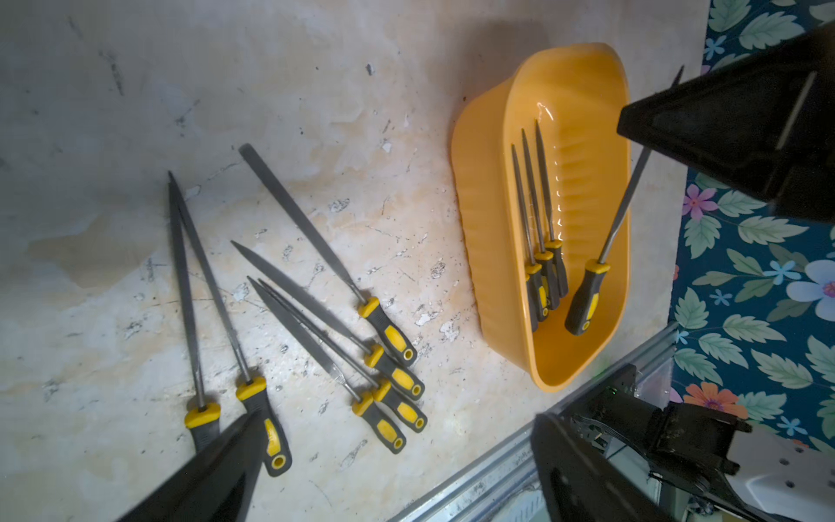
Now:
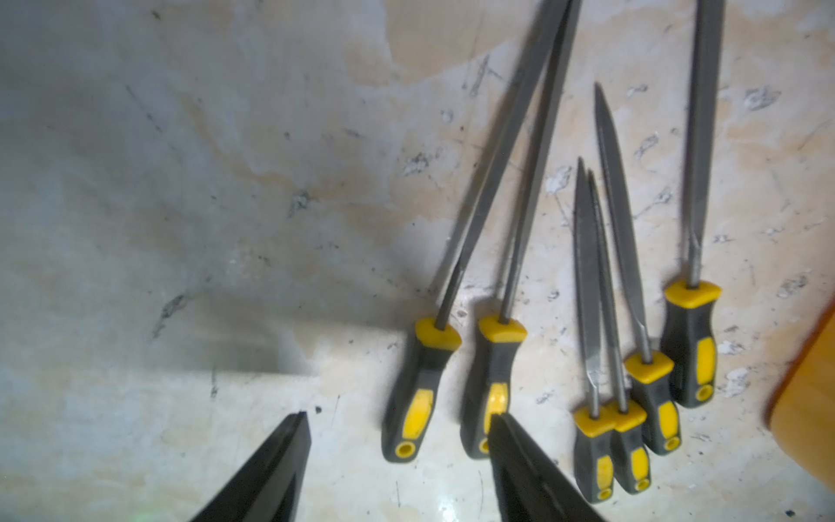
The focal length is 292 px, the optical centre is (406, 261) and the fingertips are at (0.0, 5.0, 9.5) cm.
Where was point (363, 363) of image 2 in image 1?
[162, 460]
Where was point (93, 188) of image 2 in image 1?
out of view
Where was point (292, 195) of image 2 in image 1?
[42, 388]
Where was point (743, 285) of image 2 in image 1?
[407, 284]
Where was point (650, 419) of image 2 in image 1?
[393, 383]
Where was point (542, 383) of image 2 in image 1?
[316, 400]
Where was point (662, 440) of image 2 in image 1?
[409, 390]
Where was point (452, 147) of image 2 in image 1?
[154, 309]
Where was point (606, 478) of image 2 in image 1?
[391, 433]
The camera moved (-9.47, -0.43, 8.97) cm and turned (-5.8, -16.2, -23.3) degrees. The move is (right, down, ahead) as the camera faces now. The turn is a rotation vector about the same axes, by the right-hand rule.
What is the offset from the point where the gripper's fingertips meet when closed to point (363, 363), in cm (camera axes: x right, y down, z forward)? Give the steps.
Same point in image 1: (162, 460)
Lens distortion: small
With the camera's turn undone = (162, 460) rotated by (5.8, 16.2, 23.3) degrees = (245, 317)
Shift in x = 245 - 363 = -118 px
Pixels from centre = 245 - 406 = -161 px
Depth = (focal length · move right - pixels from centre · move ahead) / shift = (292 · (-9.47) - (-161) · 8.97) / (-118) = (-2765.24 - (-1444.17)) / (-118) = -1321.07 / (-118) = 11.2 cm
Right of the camera ≈ -1.7 cm
Down from the camera ≈ 3.7 cm
Offset = (right, down, depth) - fingertips = (-1.7, 3.7, 11.2) - (0.0, 5.0, 9.5) = (-1.7, -1.3, 1.7) cm
Between the fingers? no
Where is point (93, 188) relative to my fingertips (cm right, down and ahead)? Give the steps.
Same point in image 1: out of view, so can't triangulate
Depth ≈ 8.0 cm
Right of the camera = (x - centre x) · depth / focal length = (93 - 406) · 8.0 / 292 = -8.6 cm
Down from the camera = (y - centre y) · depth / focal length = (188 - 261) · 8.0 / 292 = -2.0 cm
Offset = (right, down, depth) - fingertips = (-8.6, -2.0, 8.0) - (0.0, 5.0, 9.5) = (-8.6, -7.0, -1.5) cm
Between the fingers? no
